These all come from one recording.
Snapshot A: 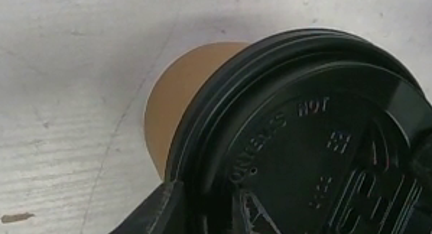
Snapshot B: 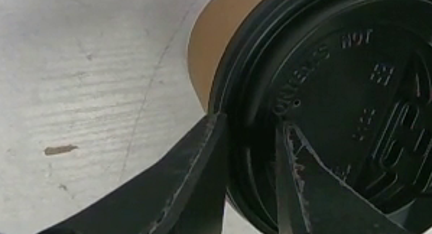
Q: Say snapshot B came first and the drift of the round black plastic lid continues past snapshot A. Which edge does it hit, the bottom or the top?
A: the bottom
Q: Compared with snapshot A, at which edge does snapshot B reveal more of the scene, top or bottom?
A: bottom
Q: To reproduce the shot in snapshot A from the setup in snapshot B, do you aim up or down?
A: up
